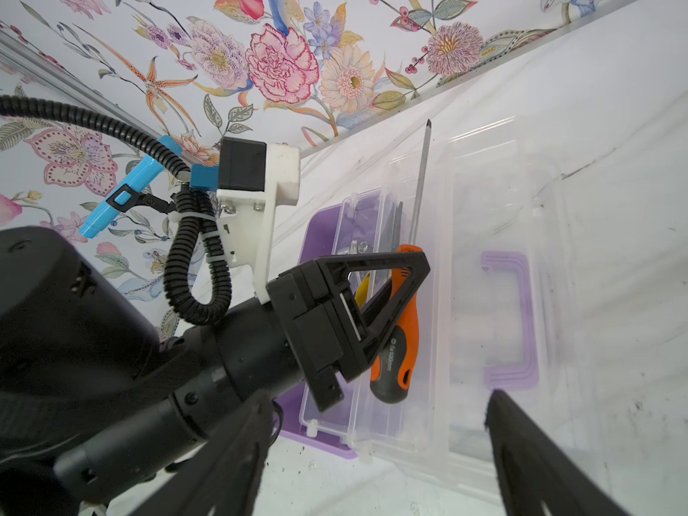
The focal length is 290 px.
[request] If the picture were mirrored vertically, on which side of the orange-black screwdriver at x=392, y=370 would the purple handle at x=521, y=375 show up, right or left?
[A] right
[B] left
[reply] A
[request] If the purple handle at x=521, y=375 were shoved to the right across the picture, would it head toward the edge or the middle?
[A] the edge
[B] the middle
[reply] A
